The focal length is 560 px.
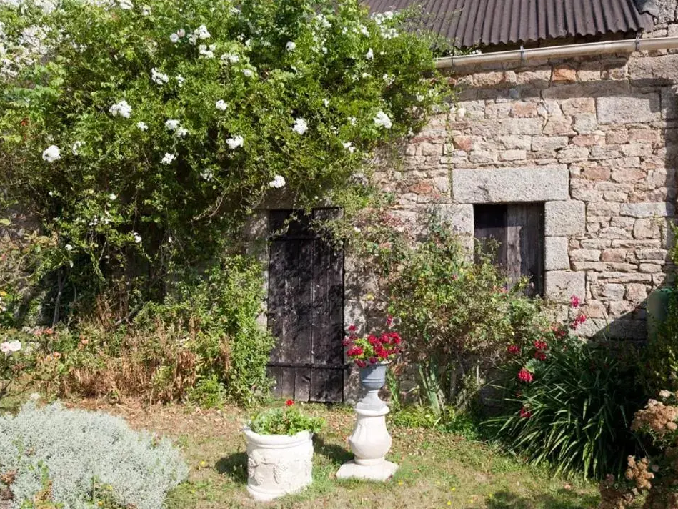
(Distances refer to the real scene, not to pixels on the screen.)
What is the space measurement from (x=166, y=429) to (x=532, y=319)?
11.2 feet

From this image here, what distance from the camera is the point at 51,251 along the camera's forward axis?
6.00 m

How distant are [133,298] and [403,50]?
396 centimetres

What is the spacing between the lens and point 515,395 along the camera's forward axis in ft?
16.1

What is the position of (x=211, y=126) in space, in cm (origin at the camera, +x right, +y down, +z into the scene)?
(-123, -124, 561)

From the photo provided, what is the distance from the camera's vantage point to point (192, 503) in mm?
3558

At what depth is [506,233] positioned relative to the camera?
5.49m

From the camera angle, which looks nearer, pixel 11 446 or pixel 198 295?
pixel 11 446

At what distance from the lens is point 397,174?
19.1 ft

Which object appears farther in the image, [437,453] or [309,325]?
[309,325]

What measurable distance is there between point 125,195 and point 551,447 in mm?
4874

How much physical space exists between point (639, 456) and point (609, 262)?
69.3 inches

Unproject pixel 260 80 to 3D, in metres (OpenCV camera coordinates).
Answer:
(-0.77, -1.72, 5.69)

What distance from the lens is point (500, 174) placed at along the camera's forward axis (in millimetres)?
5413

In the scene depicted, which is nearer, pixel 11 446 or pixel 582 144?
pixel 11 446

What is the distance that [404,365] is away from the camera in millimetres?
5570

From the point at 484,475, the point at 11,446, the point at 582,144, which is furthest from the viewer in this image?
the point at 582,144

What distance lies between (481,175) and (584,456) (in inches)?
107

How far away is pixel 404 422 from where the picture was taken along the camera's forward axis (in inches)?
203

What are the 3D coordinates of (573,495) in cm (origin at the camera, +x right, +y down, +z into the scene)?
(162, 166, 376)

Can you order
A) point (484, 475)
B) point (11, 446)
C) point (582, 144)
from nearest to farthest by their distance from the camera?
1. point (11, 446)
2. point (484, 475)
3. point (582, 144)

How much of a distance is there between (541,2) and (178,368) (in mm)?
5395

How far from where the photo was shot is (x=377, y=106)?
5.55 m
